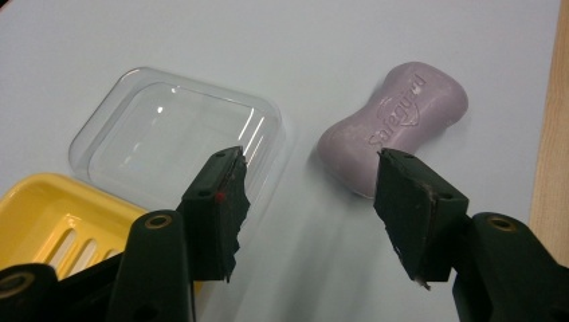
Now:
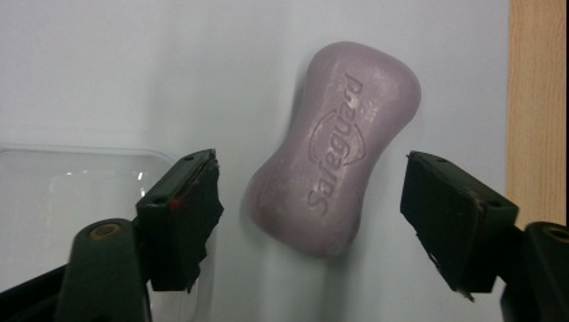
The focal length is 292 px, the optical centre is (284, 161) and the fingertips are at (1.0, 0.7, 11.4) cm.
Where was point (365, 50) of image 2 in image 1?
[432, 67]
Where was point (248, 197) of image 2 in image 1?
[326, 133]
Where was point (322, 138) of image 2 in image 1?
[389, 106]
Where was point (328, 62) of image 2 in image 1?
[404, 67]
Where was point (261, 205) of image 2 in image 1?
[333, 138]
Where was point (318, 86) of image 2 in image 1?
[394, 78]
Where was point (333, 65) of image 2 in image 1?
[407, 68]
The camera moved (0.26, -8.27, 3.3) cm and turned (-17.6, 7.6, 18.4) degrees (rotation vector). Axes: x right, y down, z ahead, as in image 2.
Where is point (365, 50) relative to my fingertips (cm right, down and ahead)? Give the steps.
Same point in image 1: (432, 67)
Lens distortion: small
Corrected for the turn = (432, 67) rotated by (17.6, -7.6, -18.4) degrees = (352, -81)
Parallax in y = -81 - 50 = -131 px
Pixels from centre = -81 - 161 = -242 px
Depth = (focal length * move down - pixels from centre * move ahead) / parallax = (292 * (-8.27) - (-242) * 3.3) / (-131) = (-2414.84 - (-798.6)) / (-131) = -1616.24 / (-131) = 12.3 cm
Right of the camera = (x - centre x) * depth / focal length = (365 - 284) * 12.3 / 292 = 3.4 cm
Down from the camera = (y - centre y) * depth / focal length = (50 - 161) * 12.3 / 292 = -4.7 cm
Offset = (right, down, depth) - fingertips = (3.4, -4.7, 12.3) - (1.0, 0.7, 11.4) = (2.4, -5.4, 0.9) cm
Is that point where the fingertips would close? no
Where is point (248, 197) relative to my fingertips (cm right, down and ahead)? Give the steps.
Same point in image 1: (326, 133)
Lens distortion: small
Corrected for the turn = (326, 133) rotated by (17.6, -7.6, -18.4) degrees = (262, 32)
Parallax in y = 32 - 197 = -165 px
Pixels from centre = 32 - 161 = -129 px
Depth = (focal length * move down - pixels from centre * move ahead) / parallax = (292 * (-8.27) - (-129) * 3.3) / (-165) = (-2414.84 - (-425.7)) / (-165) = -1989.14 / (-165) = 12.1 cm
Right of the camera = (x - centre x) * depth / focal length = (248 - 284) * 12.1 / 292 = -1.5 cm
Down from the camera = (y - centre y) * depth / focal length = (197 - 161) * 12.1 / 292 = 1.5 cm
Offset = (right, down, depth) - fingertips = (-1.5, 1.5, 12.1) - (1.0, 0.7, 11.4) = (-2.5, 0.8, 0.7) cm
Is that point where the fingertips would close? maybe
